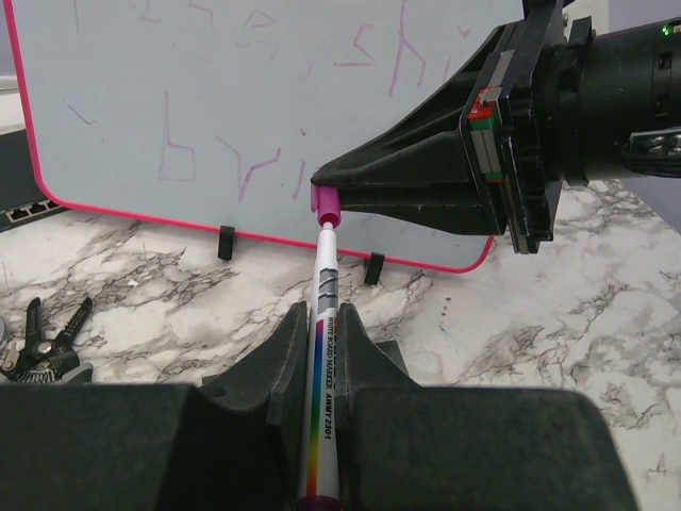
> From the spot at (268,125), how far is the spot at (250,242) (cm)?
12.2 cm.
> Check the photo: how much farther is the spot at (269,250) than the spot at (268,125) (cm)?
7.2 cm.
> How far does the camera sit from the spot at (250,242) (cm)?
41.6 cm.
